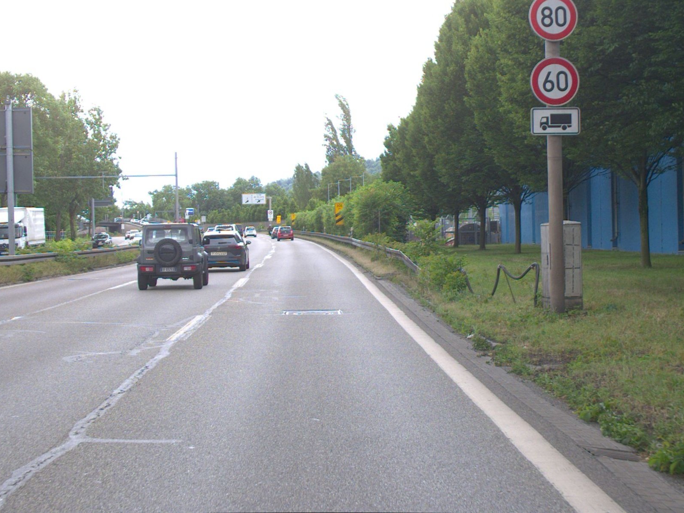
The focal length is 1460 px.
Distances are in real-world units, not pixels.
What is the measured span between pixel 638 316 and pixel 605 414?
10.3m

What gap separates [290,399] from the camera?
13.3 m

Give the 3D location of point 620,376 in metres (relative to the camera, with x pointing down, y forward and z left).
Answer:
(1.11, 13.73, -2.60)

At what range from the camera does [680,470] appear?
30.9 ft

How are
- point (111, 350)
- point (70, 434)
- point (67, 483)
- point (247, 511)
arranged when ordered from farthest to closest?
point (111, 350) > point (70, 434) > point (67, 483) > point (247, 511)

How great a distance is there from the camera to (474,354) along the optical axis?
718 inches

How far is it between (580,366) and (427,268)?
20690mm

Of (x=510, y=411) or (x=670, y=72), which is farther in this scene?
(x=670, y=72)

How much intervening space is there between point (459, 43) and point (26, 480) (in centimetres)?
5931

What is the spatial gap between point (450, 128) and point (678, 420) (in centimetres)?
5684

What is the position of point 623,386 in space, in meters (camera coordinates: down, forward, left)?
(1.16, 13.16, -2.52)

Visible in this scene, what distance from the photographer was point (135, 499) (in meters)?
8.33

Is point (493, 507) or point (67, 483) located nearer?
point (493, 507)

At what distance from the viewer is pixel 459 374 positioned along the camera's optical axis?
15700mm

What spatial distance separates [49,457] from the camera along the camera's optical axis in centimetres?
993

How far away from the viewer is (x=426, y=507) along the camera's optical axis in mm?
8143

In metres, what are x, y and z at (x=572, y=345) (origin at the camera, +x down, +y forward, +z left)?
(1.08, 17.84, -2.80)

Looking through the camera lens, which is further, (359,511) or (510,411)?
(510,411)

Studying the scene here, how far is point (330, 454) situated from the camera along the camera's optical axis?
1004 cm

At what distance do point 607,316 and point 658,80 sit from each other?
11367mm

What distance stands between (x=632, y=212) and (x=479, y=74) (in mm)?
18675

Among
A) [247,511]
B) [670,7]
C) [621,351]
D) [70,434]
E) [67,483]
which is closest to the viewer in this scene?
[247,511]

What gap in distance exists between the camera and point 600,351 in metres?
17.3
